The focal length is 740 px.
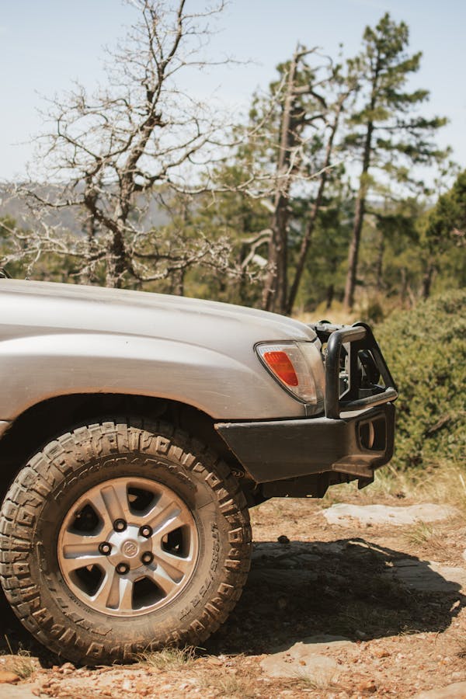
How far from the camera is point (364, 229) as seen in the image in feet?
191

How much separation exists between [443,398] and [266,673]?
413 centimetres

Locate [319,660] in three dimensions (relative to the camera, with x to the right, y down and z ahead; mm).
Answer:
(354, 1271, 3006)

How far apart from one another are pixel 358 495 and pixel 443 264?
154 feet

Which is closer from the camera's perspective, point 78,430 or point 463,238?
point 78,430

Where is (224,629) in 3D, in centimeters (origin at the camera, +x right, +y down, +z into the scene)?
(-4, 125, 328)

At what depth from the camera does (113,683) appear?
274cm

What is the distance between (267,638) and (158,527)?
0.81 meters

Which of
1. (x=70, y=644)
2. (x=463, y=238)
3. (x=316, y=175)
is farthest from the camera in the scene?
(x=463, y=238)

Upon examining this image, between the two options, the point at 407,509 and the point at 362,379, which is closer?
the point at 362,379

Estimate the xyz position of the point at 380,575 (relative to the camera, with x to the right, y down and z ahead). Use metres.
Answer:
(0.83, 1.27, 4.12)

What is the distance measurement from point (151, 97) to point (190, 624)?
675 centimetres

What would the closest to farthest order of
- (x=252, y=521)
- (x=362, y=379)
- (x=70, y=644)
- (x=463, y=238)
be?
(x=70, y=644) → (x=362, y=379) → (x=252, y=521) → (x=463, y=238)

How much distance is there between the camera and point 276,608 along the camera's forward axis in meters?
3.62

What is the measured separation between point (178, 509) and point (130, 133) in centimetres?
595

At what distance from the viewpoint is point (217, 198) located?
31.4 feet

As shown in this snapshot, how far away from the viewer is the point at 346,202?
146ft

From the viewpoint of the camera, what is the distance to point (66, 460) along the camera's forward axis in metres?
2.83

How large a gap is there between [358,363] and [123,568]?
60.0 inches

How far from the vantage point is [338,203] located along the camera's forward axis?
37.6 meters

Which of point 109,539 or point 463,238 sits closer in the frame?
point 109,539

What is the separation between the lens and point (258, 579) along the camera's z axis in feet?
13.3

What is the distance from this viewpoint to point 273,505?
18.5 ft
